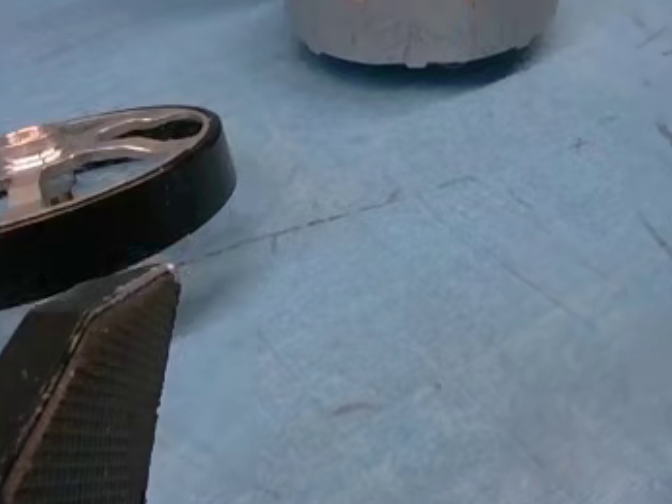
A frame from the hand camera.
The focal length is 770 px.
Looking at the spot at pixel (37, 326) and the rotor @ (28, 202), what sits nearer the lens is the spot at pixel (37, 326).
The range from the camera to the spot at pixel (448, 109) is 9.4 inches.
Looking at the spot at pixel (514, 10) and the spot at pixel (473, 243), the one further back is the spot at pixel (514, 10).
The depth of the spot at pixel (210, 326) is 7.0 inches.
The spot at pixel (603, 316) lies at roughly 6.6 inches from the camera.
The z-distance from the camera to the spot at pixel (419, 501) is 5.5 inches.
